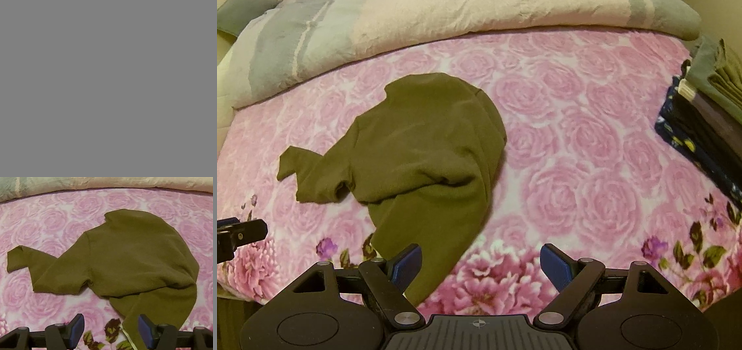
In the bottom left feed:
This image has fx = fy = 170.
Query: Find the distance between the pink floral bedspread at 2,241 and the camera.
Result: Approx. 580 mm
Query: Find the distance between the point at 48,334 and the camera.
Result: Approx. 86 mm
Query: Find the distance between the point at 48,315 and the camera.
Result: Approx. 427 mm
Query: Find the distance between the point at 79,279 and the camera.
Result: Approx. 441 mm
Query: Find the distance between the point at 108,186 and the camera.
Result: Approx. 676 mm
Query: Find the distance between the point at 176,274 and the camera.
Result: Approx. 393 mm
